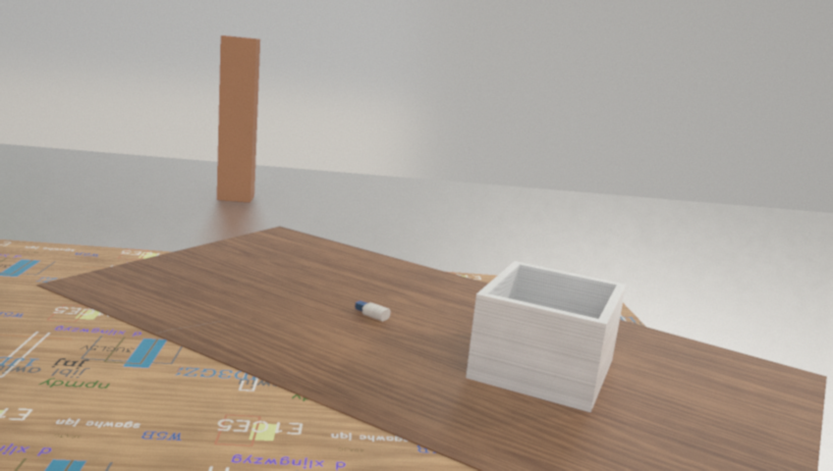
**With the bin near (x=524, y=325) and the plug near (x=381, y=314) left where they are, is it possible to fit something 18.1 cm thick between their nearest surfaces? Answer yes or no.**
No

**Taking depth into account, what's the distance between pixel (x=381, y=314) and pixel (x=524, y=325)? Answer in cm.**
16.5

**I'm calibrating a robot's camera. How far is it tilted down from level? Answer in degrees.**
15

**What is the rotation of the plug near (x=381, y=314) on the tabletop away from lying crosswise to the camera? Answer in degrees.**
34

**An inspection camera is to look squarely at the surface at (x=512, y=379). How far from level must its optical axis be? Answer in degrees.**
0

